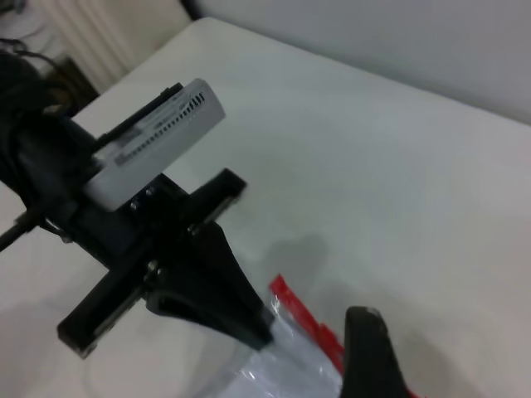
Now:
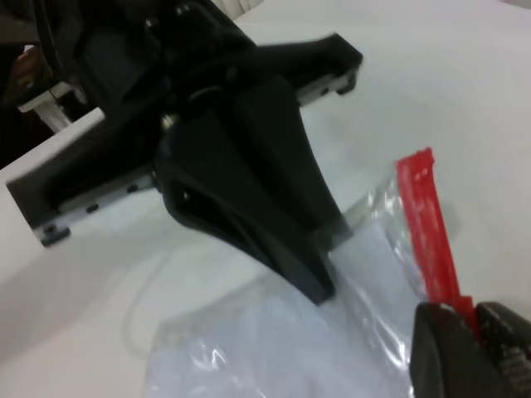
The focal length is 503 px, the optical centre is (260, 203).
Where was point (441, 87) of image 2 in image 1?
[318, 152]
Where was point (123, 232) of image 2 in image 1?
[68, 311]
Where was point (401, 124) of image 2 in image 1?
[292, 187]
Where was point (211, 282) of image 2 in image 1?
[161, 345]
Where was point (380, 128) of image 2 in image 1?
[277, 191]
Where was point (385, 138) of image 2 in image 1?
[282, 200]
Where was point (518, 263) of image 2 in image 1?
[389, 293]
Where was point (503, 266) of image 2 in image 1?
[379, 297]
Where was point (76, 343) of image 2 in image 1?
out of view
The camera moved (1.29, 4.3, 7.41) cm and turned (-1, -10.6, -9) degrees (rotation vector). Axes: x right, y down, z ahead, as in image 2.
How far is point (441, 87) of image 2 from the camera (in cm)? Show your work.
Same point in image 1: (318, 152)
Lens distortion: small
With the camera's turn undone = (318, 152) rotated by (1, 10.6, 9) degrees = (424, 158)
Disparity in y = 158 - 87 = 71 px
Pixels from centre = 158 - 203 = -45 px
Depth = (focal length * move down - pixels from centre * move ahead) / disparity = (503 * 4.3 - (-45) * 7.41) / 71 = (2162.9 - (-333.45)) / 71 = 2496.35 / 71 = 35.2 cm
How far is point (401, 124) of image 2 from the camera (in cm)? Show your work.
Same point in image 1: (292, 187)
Lens distortion: small
With the camera's turn undone = (292, 187) rotated by (1, 10.6, 9) degrees = (390, 190)
Disparity in y = 190 - 124 = 66 px
Pixels from centre = 190 - 203 = -13 px
Depth = (focal length * move down - pixels from centre * move ahead) / disparity = (503 * 4.3 - (-13) * 7.41) / 66 = (2162.9 - (-96.33)) / 66 = 2259.23 / 66 = 34.2 cm
